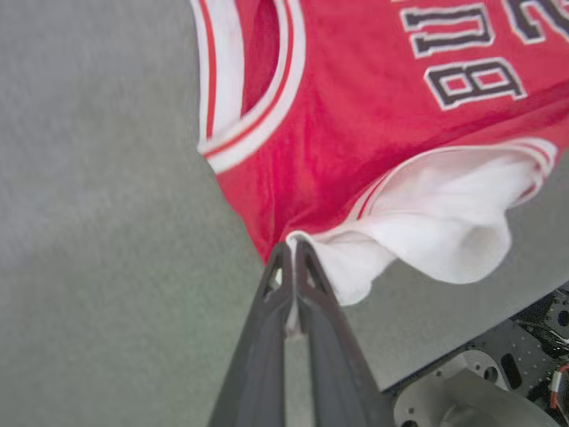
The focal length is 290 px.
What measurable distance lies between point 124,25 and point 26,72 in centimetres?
7.3

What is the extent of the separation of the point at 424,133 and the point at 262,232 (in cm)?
11.8

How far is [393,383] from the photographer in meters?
0.194

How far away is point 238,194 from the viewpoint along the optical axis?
0.551ft

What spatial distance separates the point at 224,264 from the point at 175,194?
0.053 metres

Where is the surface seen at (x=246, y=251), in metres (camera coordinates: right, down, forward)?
(-0.024, 0.023, 0.183)

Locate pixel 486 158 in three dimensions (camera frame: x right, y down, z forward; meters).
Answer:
(0.128, -0.035, 0.178)

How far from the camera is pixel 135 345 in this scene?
0.181 meters

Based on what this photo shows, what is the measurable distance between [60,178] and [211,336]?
0.447ft

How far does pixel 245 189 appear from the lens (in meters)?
0.166

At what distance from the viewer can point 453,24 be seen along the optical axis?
0.573 feet

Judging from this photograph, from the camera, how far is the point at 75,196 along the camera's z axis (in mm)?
182

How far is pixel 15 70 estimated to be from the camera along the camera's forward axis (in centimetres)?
19.2

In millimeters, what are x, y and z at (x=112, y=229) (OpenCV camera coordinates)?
(-106, 9, 181)

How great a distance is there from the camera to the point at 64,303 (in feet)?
0.588

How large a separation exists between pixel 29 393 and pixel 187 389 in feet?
0.318

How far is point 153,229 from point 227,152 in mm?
67

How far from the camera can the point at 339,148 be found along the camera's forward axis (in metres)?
0.169
